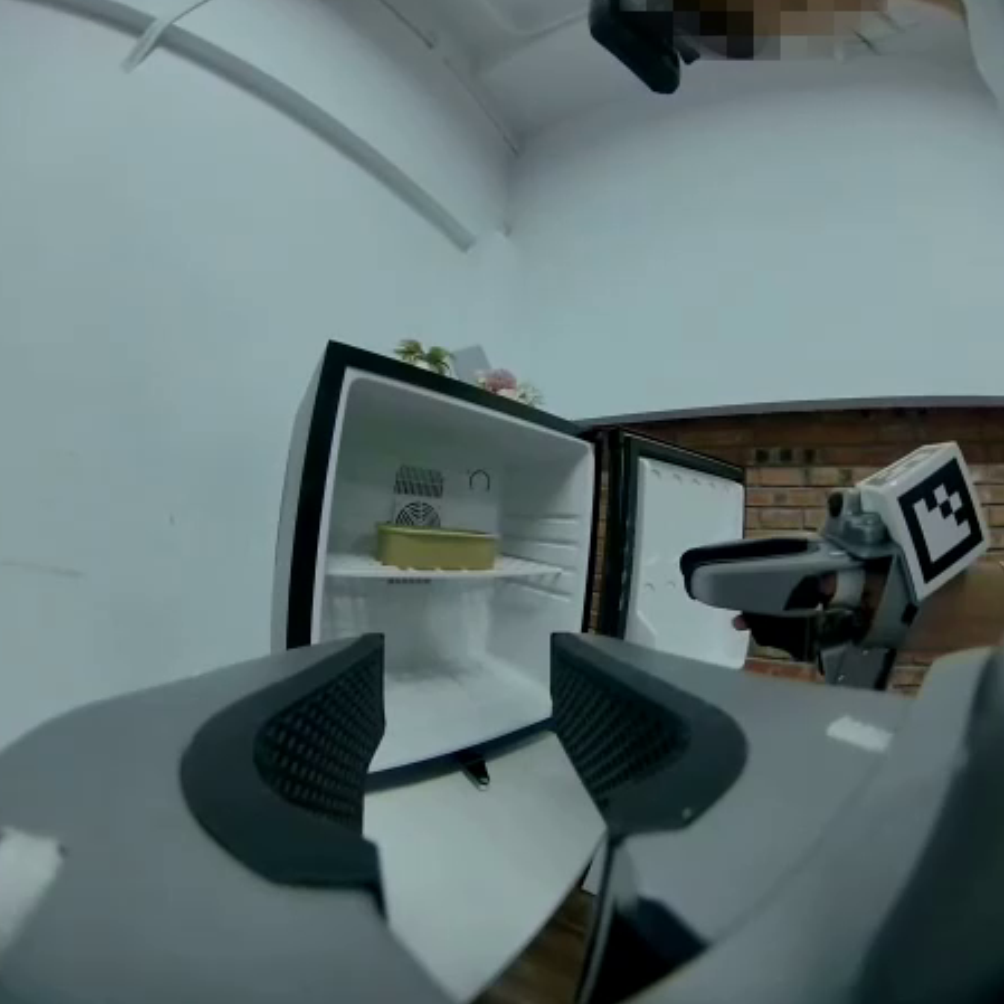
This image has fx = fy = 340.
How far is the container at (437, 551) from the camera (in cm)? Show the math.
Real size ≈ 15.6 cm
Edges: (377, 545), (498, 555)
Apparent size = √((498 - 377)² + (555 - 545)²) = 121 px
Depth = focal length · real size / apparent size = 340 · 15.6 / 121 = 43.8 cm
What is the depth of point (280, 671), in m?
0.07
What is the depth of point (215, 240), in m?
0.54
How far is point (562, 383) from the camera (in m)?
1.07
